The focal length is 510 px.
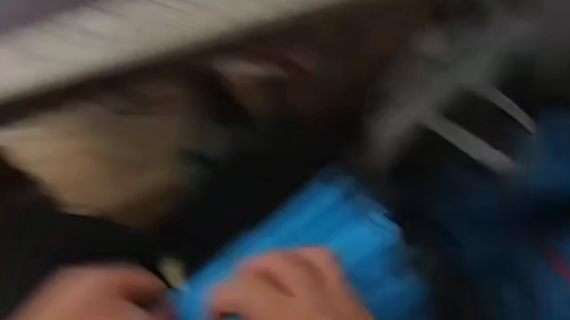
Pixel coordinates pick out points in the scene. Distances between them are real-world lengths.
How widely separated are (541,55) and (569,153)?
0.157 m

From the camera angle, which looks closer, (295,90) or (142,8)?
(142,8)

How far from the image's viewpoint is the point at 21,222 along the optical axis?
974mm

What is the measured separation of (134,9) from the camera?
34.9cm

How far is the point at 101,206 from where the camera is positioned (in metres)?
1.016

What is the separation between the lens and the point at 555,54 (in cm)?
75.0

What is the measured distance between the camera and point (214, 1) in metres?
0.360

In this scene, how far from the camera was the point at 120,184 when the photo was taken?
1000mm

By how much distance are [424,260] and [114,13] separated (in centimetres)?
48.6

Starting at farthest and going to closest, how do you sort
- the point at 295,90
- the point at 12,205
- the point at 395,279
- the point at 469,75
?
1. the point at 12,205
2. the point at 295,90
3. the point at 469,75
4. the point at 395,279

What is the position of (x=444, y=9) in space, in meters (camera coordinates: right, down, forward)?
(0.222, -0.210, 0.680)

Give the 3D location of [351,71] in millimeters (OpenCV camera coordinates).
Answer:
(99, -132, 736)

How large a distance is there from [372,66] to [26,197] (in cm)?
68.3

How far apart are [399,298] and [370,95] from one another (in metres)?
0.433

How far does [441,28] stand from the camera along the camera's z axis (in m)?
0.684

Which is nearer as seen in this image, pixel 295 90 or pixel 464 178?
pixel 464 178

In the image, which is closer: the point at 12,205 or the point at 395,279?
the point at 395,279

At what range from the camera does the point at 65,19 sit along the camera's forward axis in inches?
13.48

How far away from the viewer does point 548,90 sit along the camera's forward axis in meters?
0.781

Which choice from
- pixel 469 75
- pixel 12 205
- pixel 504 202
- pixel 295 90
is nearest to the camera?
pixel 504 202

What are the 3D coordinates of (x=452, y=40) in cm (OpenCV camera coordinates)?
(23.4, -16.7, 68.4)

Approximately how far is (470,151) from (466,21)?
0.183 meters

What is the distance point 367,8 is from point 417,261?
1.179ft
